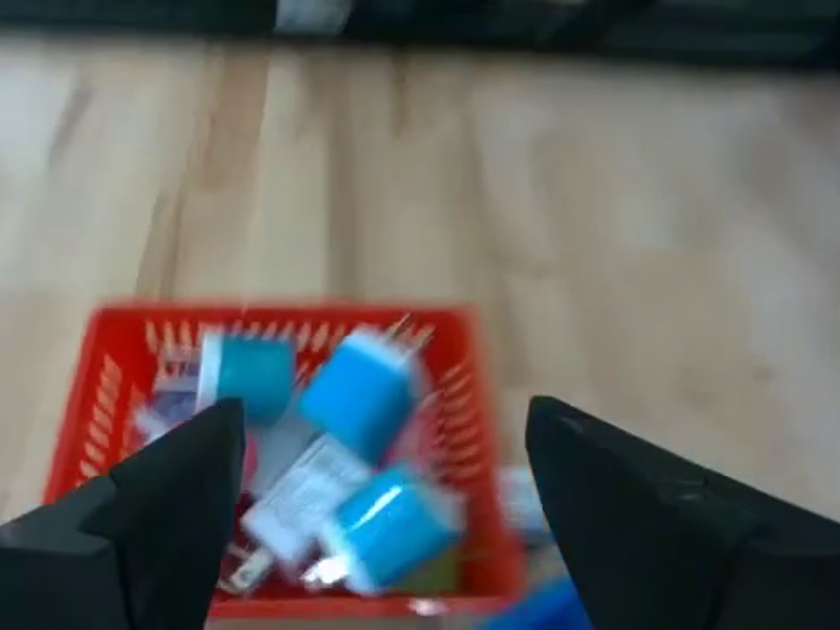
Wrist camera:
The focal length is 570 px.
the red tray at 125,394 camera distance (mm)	225
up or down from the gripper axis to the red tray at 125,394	down
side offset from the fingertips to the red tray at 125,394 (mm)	95 to the left
